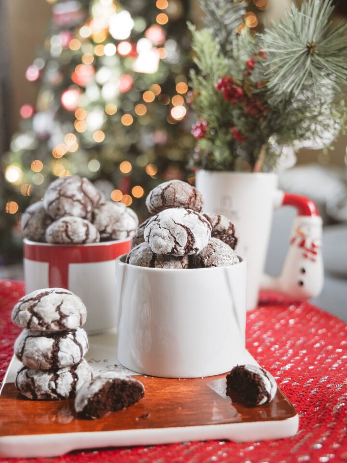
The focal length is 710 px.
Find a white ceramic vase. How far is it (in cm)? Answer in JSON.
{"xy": [256, 228], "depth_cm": 60.5}
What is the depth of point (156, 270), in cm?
43.5
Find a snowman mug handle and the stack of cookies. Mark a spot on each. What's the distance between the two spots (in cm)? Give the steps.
Snowman mug handle: at (300, 251), depth ~ 61.8 cm
Stack of cookies: at (77, 215), depth ~ 51.7 cm
Gap in the image plane ~ 18.3 cm
Depth gap = 61.8 - 51.7 = 10.1 cm
Distance = sqrt(gap in the image plane**2 + depth gap**2) = sqrt(18.3**2 + 10.1**2) = 20.9 cm
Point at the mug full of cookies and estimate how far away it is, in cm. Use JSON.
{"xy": [181, 290], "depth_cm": 43.5}
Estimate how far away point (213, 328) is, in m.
0.443
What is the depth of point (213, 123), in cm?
59.0
